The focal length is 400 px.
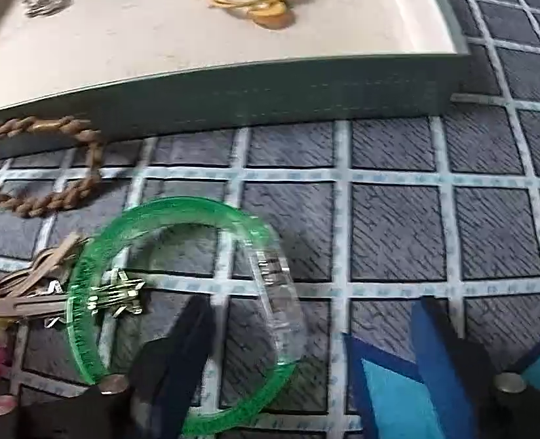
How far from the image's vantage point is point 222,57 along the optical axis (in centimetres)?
17.3

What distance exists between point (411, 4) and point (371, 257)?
0.423 ft

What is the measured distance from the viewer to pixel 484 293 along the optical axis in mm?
122

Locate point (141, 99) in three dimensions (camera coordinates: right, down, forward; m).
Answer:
(-0.047, -0.043, 0.138)

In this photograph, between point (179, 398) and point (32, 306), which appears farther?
point (32, 306)

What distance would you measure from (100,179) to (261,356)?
0.294 feet

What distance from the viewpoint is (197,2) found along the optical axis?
0.194 metres

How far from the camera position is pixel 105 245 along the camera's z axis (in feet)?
0.408

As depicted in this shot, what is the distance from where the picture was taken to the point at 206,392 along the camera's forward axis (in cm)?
11.8

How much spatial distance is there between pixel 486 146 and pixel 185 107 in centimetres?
12.1

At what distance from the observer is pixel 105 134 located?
155 mm

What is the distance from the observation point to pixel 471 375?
74 mm

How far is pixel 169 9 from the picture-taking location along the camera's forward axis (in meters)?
0.193

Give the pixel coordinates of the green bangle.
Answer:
(184, 314)

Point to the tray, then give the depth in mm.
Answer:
[191, 97], 139 mm

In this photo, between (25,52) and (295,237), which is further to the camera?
(25,52)

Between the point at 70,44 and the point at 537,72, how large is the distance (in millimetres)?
252

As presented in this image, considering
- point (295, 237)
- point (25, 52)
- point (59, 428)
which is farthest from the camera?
point (25, 52)

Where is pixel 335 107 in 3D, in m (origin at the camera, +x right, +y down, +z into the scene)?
(0.025, -0.043, 0.147)

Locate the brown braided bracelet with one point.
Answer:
[40, 166]
